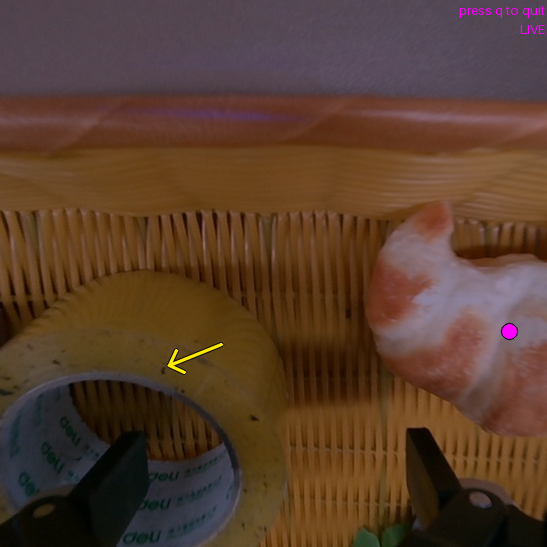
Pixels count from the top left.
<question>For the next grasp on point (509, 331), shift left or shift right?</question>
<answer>right</answer>
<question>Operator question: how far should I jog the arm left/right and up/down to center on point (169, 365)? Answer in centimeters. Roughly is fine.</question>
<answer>3 to the left, 4 up</answer>
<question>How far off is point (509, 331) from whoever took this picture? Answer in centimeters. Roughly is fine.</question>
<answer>14</answer>
